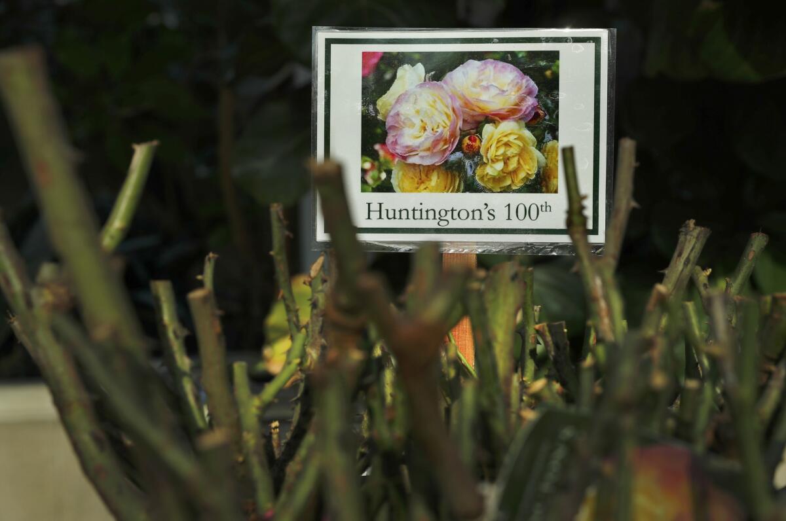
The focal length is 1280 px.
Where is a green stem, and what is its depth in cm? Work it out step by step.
Position in the image: (585, 253)
Endpoints: (562, 149), (606, 341)
Size in the image = sqrt((606 - 562)^2 + (341 - 149)^2) = 197 px
Real size: about 13.7 cm
Depth = focal length * real size / size in the image = 1280 * 13.7 / 197 = 89.0 cm
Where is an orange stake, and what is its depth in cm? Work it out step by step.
Position in the image: (464, 322)
Endpoints: (459, 253), (467, 362)
Size in the image = sqrt((467 - 459)^2 + (362 - 253)^2) = 109 px
Real size: about 10.1 cm
Depth = focal length * real size / size in the image = 1280 * 10.1 / 109 = 118.6 cm
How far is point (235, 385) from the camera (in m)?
0.90
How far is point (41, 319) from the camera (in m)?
0.84
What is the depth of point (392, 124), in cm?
119.6
